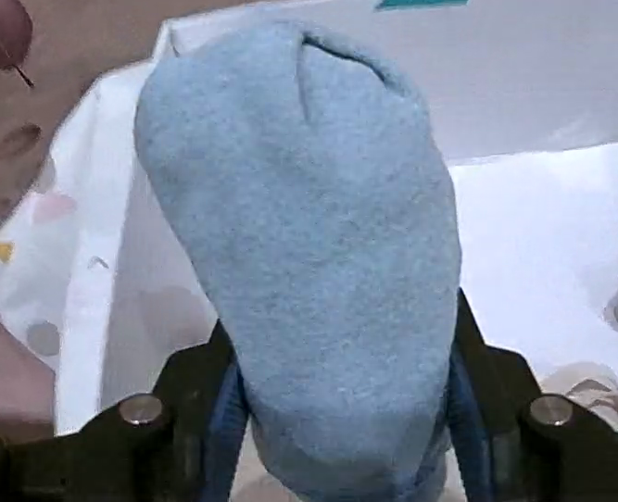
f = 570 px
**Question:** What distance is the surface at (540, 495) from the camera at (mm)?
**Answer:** 70 millimetres.

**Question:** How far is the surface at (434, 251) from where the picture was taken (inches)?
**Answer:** 4.0 inches.

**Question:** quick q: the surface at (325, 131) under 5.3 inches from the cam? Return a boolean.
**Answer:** True

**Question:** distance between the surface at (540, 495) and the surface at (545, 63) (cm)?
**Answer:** 21.8 centimetres.

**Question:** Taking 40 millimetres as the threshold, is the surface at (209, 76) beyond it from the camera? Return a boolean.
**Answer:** True

